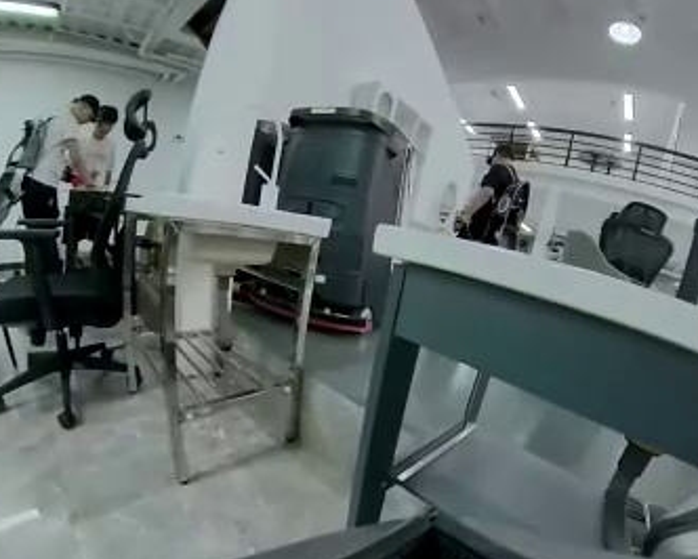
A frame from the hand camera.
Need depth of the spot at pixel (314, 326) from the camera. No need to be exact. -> 1.5 m
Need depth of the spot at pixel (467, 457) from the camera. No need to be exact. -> 0.5 m
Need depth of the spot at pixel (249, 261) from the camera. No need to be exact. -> 1.0 m
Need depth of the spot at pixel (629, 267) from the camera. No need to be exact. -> 1.5 m
